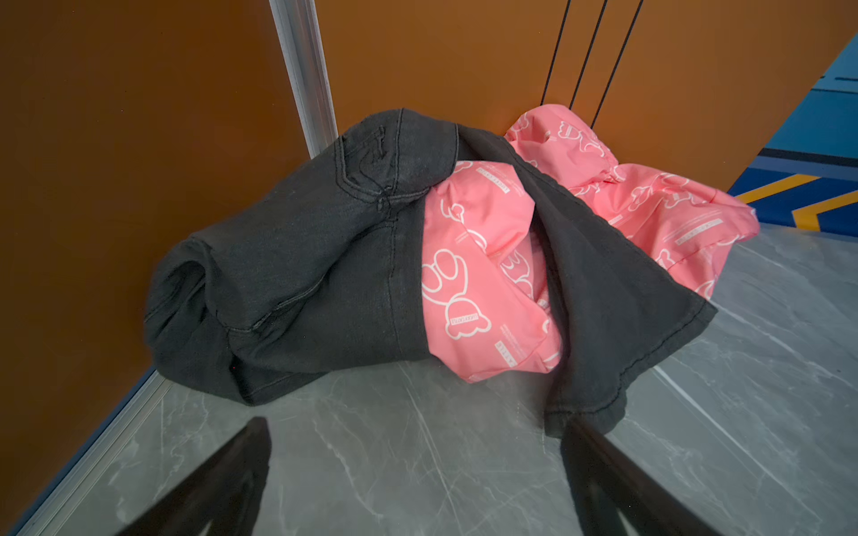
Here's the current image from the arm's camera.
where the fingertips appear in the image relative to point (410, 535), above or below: Above
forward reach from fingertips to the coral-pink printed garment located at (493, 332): 11 centimetres
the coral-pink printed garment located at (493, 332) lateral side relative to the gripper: Right
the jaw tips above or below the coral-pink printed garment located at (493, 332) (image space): Below
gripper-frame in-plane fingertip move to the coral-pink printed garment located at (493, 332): Right 5 centimetres / down 5 centimetres
